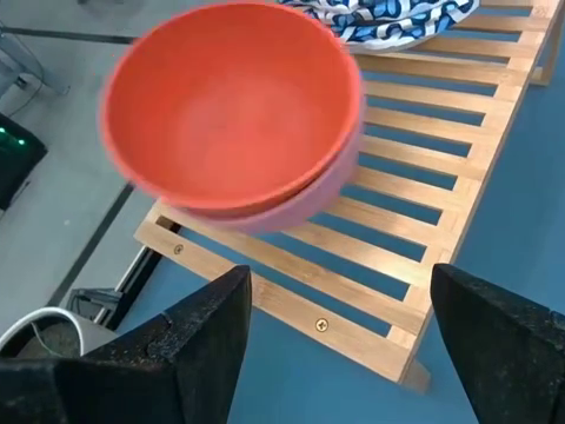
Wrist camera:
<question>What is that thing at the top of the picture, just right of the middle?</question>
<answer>A blue and white patterned cloth item</answer>
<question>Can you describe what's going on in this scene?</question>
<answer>A red-orange bowl sits with a pink one beneath it, over one end of a slatted wooden rack on a blue surface. A blue and white patterned cloth item is at the far end of the rack, and two dark gripper fingers reach in from the bottom of the view. Grey flooring and some cables or equipment can be seen on the left.</answer>
<question>Identify the one closer to the camera: point x=359, y=376 or the shelf at pixel x=432, y=236.</question>
<answer>shelf at pixel x=432, y=236</answer>
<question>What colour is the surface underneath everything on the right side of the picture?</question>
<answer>Blue</answer>
